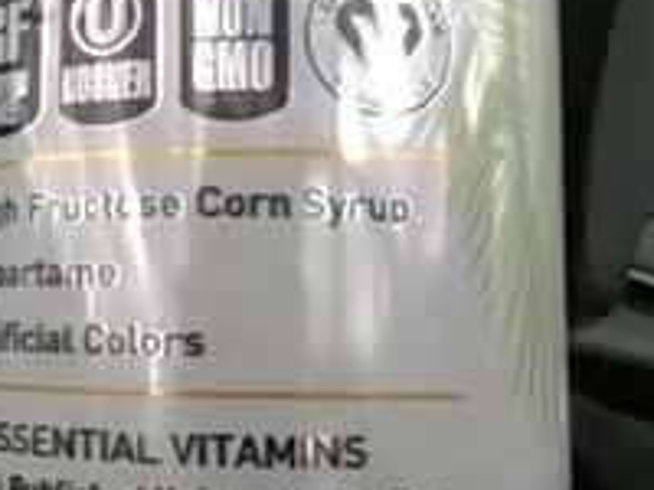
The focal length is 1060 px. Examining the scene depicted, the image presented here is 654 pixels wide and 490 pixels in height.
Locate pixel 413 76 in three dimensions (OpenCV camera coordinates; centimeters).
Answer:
(0.6, -1.2, 8.1)

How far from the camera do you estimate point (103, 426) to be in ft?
0.238

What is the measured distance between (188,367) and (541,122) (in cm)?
3.6

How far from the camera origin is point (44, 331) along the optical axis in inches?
2.91

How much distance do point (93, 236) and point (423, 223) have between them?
0.079ft

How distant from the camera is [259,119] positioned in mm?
76

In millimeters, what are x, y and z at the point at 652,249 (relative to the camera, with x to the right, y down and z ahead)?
(267, 4, 980)

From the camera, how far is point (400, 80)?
0.080 m

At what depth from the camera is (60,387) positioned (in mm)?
73

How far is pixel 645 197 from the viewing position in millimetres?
105

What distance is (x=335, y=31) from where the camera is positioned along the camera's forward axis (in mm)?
78

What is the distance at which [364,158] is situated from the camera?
0.257 feet

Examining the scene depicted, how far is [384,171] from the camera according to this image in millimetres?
79

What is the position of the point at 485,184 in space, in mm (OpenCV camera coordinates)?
(11, -5, 84)
